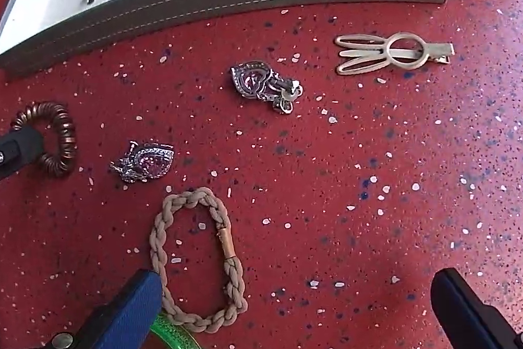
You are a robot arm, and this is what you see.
| the small silver charm at (256, 79) real width | 1.5 cm |
